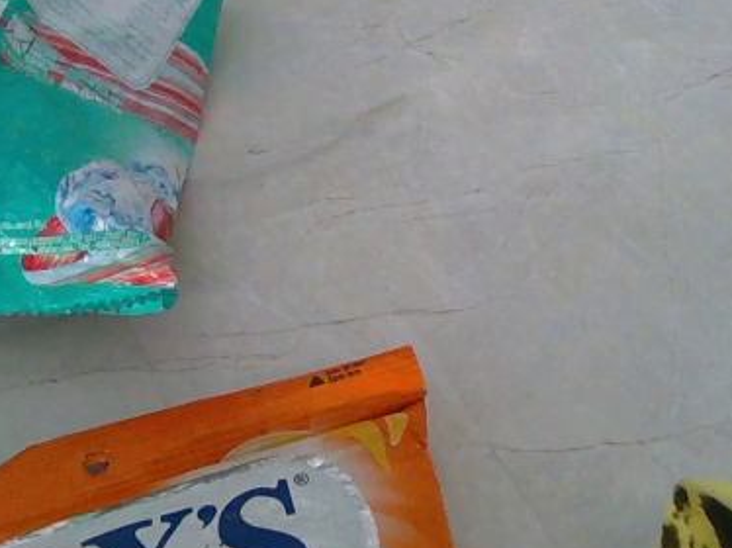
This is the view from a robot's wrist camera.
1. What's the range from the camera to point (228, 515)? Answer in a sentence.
Point (228, 515) sits about 13.2 cm away.
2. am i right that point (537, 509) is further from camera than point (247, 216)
nope
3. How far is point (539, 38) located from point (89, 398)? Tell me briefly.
Straight line: 16.1 cm.
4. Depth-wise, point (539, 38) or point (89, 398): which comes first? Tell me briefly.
point (89, 398)
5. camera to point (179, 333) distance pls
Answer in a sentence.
Its depth is about 17.7 cm.
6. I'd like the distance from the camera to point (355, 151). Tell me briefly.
About 20.7 cm from the camera.
